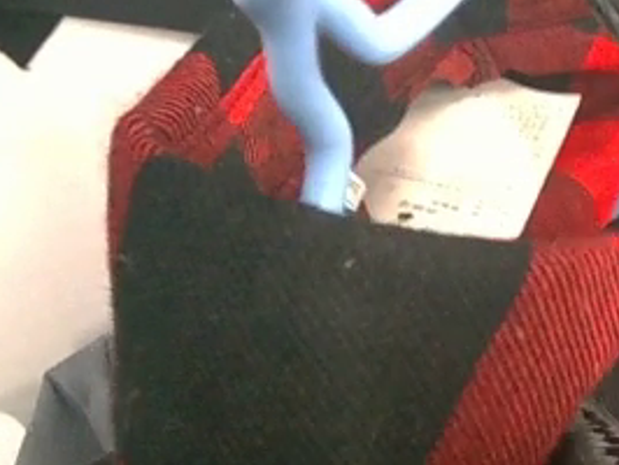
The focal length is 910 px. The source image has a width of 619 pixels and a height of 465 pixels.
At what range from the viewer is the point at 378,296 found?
8.1 cm

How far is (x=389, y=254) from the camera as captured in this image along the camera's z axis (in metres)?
0.08

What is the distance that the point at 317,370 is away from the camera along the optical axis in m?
0.08

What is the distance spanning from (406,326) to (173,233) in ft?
0.07

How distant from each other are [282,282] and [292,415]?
0.01 m

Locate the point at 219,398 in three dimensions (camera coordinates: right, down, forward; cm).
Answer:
(-0.8, 1.5, 8.2)

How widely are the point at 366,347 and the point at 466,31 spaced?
0.17 metres

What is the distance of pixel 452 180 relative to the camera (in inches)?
9.15

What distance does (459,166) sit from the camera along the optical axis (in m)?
0.24

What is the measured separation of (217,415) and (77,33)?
0.23 m

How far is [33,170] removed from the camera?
274mm

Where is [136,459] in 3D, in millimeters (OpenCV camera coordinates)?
(-16, 21, 85)

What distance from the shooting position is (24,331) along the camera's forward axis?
26.0 centimetres

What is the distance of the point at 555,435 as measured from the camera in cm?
9.0

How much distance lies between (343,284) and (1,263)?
8.03 inches

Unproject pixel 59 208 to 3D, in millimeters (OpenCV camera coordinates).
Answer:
(-71, -7, 272)

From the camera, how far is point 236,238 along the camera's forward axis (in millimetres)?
82
